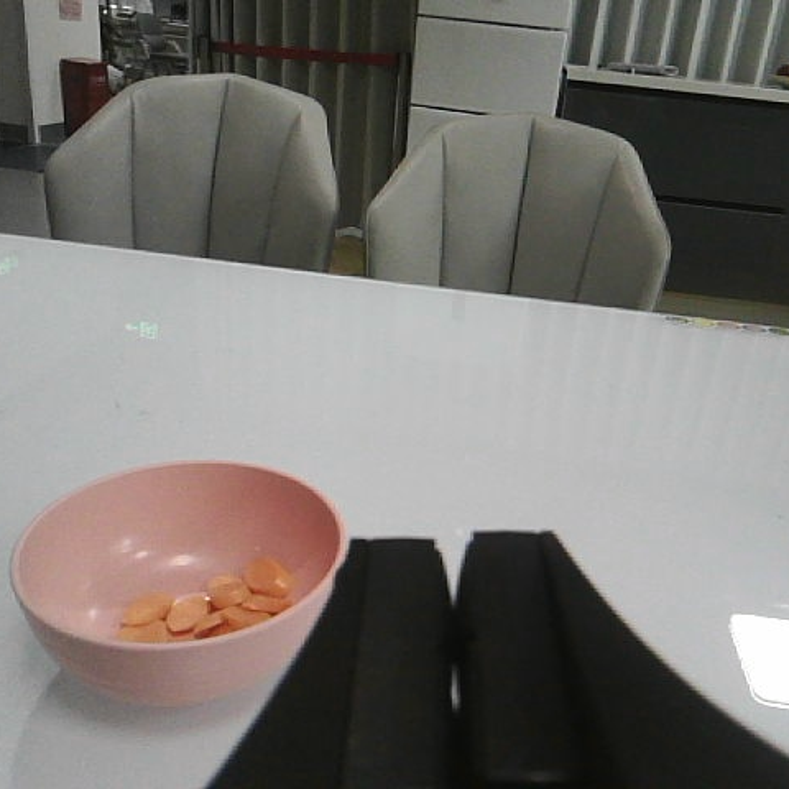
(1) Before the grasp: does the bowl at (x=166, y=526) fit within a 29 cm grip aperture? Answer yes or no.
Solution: yes
